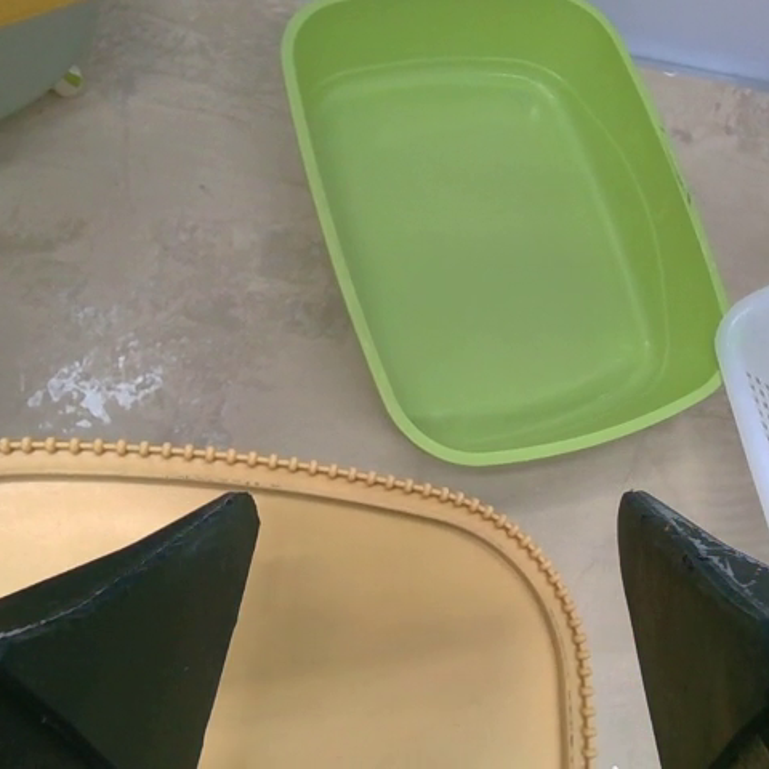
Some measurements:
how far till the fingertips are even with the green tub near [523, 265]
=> 37.1 cm
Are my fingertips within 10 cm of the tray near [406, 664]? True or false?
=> True
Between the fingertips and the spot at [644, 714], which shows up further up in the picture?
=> The fingertips
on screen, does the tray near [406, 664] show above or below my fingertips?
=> Below
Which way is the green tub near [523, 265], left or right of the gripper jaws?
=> Right
